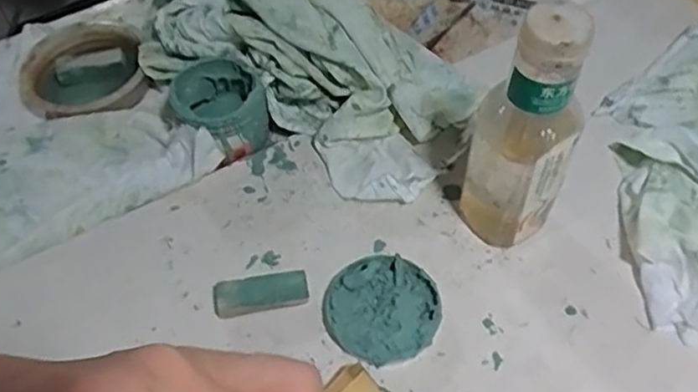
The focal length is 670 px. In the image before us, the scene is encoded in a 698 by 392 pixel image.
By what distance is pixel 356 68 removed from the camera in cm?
55.4

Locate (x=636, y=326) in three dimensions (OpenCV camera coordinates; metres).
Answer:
(0.207, 0.094, 0.491)

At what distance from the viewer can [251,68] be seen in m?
0.575

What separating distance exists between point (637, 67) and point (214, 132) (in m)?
0.389

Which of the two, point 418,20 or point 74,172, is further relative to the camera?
point 418,20

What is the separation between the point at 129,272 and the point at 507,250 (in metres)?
0.302

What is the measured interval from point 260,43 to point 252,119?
0.068 m

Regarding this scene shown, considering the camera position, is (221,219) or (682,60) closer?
(221,219)

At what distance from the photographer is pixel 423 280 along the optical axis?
0.502 meters

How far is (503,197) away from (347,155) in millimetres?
150

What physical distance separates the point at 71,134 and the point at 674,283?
0.518m

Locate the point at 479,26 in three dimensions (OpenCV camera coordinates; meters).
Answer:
(0.137, -0.177, 0.698)

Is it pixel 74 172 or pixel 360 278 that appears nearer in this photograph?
pixel 360 278

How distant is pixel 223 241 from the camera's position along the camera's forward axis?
1.738 feet

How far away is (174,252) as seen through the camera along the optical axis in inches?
20.89

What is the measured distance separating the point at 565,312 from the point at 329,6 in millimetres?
321

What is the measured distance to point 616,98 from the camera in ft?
1.986

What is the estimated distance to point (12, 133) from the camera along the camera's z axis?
614mm

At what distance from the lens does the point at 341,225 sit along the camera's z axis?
538 mm

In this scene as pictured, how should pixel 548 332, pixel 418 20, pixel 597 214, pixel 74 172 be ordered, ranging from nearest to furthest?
pixel 548 332, pixel 597 214, pixel 74 172, pixel 418 20

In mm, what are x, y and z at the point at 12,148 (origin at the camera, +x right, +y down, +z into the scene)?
(-311, -44, 604)

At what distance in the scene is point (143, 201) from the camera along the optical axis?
55.6 centimetres

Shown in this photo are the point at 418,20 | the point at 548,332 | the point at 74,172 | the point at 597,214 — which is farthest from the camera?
the point at 418,20
